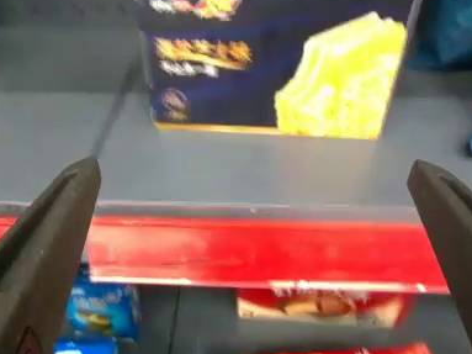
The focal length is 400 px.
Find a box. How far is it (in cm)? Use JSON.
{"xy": [275, 40], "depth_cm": 27.6}
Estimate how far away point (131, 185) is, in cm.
26.1
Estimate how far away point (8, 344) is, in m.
0.07
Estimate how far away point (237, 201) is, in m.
0.25
